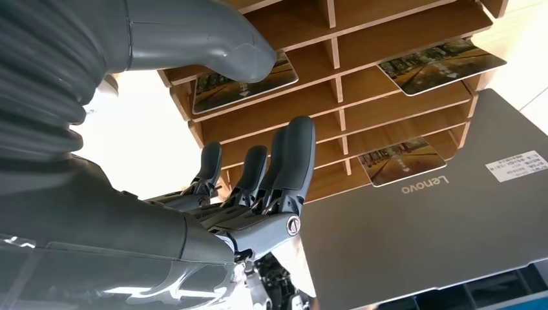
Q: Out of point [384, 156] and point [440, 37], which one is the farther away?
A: Point [384, 156].
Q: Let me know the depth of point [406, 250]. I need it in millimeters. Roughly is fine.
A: 319 mm.
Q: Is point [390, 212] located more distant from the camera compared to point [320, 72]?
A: Yep.
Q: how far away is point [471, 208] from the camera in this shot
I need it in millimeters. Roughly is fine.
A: 330 mm.
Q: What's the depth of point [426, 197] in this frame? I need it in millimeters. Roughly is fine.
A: 352 mm.
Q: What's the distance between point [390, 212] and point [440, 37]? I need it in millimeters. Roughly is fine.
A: 234 mm.
